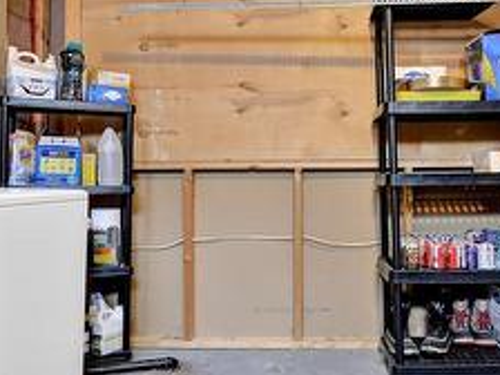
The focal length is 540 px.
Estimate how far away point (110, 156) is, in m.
2.609
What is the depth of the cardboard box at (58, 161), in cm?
244.1
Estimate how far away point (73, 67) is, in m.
2.523
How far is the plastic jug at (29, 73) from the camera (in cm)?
241.4
